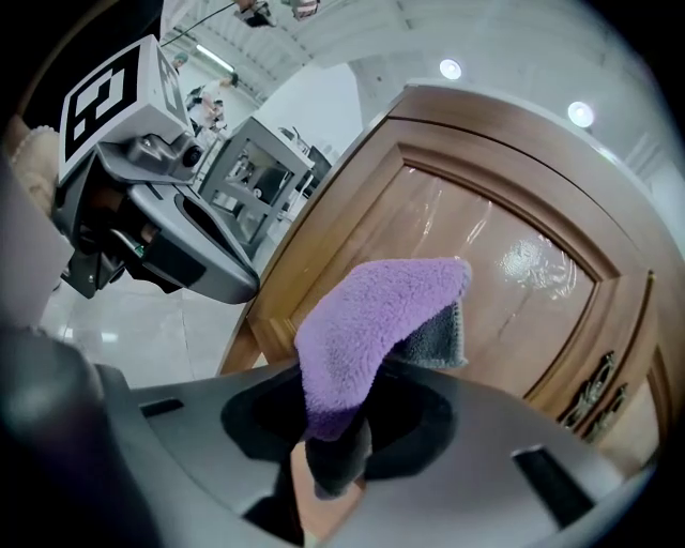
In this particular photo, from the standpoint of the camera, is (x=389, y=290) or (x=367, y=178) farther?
(x=367, y=178)

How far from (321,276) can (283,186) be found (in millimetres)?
838

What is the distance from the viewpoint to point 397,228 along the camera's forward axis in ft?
0.365

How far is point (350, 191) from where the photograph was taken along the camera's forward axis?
0.131 metres

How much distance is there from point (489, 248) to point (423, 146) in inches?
3.76

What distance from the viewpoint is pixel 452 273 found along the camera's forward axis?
64 millimetres

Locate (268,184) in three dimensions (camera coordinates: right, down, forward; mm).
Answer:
(-986, -1211, 1853)

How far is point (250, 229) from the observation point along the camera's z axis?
1.021 meters

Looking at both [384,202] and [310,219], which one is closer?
[384,202]

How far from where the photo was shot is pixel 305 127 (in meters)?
2.344

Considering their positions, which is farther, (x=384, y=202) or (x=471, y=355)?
(x=384, y=202)

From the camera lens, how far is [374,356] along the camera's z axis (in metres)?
0.060

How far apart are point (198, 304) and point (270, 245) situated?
0.471 m

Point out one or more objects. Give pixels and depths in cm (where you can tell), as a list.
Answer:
- glossy door panel [483, 279]: 7.7 cm
- cloth [368, 328]

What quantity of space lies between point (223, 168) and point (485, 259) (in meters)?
0.876

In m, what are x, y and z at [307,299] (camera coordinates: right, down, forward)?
(-0.031, 0.020, 0.140)

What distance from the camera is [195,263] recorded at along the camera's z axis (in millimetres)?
70

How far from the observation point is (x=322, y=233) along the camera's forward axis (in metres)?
0.138
